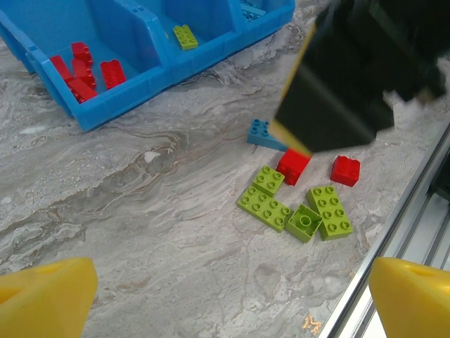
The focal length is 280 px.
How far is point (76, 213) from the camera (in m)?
0.329
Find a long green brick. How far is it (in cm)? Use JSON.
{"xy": [268, 181], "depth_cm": 35.2}
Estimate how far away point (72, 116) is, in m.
0.414
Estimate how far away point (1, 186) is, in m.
0.343
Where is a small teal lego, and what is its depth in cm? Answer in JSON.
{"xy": [258, 136], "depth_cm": 39.2}
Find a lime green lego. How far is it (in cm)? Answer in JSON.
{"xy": [322, 198], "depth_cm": 33.9}
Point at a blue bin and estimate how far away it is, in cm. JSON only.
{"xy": [127, 31], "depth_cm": 42.7}
